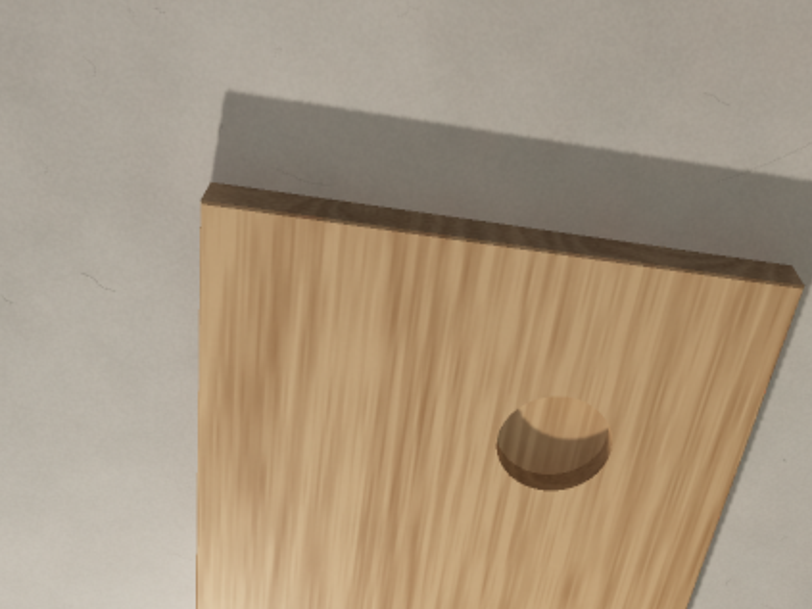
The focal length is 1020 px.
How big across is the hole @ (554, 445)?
24 mm
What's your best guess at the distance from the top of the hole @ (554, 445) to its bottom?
6 mm
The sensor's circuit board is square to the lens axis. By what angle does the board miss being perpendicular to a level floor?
62 deg
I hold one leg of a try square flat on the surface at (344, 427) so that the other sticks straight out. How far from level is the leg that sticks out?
90 deg
